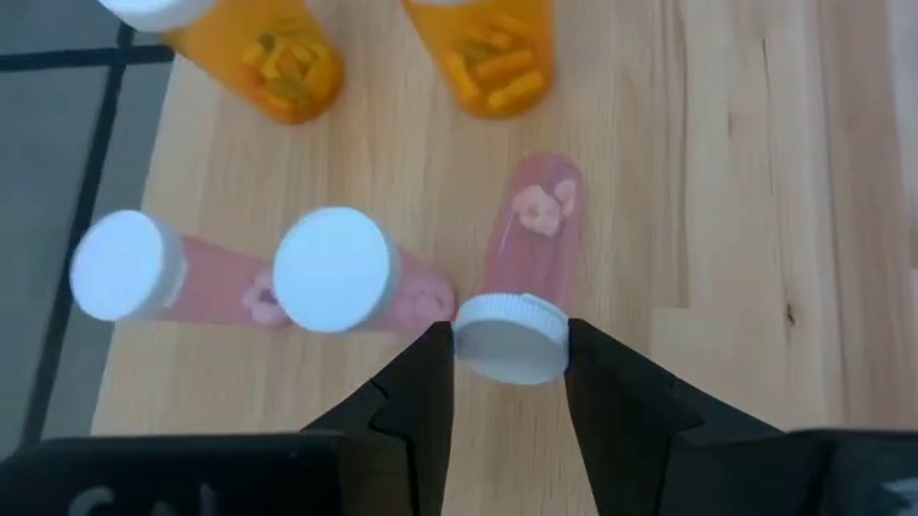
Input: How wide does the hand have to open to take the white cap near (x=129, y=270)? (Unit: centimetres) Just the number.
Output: 2.7
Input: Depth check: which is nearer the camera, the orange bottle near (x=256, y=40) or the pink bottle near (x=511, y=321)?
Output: pink bottle
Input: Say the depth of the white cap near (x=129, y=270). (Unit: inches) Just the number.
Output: 4.2
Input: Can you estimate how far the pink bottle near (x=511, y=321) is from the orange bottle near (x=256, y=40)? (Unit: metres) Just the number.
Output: 0.116
